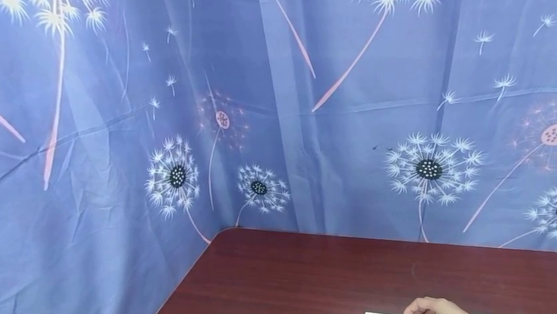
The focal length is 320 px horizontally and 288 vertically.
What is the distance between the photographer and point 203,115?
72.1cm

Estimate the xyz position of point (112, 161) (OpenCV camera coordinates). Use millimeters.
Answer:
(-236, 9, 504)

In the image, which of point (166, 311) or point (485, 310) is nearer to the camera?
point (485, 310)

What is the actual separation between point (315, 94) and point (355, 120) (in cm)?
8.7

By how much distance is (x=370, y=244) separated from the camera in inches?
28.07

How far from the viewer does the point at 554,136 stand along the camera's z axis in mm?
471

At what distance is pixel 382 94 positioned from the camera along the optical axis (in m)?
0.524

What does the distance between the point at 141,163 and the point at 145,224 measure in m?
0.116

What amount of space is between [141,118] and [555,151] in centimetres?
68.7

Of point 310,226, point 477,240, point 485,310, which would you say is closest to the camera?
point 485,310

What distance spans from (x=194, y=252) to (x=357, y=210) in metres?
0.384

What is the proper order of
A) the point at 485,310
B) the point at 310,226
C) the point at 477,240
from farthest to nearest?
the point at 310,226 → the point at 477,240 → the point at 485,310

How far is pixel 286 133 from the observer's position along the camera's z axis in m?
0.627

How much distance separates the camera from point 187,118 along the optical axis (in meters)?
0.699

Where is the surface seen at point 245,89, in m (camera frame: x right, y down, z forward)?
(-0.059, -0.138, 0.622)

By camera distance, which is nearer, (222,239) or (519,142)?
(519,142)

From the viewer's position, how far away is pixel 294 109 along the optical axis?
23.64 inches

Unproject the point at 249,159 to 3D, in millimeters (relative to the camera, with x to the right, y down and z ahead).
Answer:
(-61, 7, 708)

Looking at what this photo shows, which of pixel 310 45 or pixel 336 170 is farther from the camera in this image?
pixel 336 170

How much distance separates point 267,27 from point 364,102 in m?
0.201

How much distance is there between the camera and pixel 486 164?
52.8cm

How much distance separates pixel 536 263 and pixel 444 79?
46.4 cm

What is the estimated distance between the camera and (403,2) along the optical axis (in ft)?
1.478
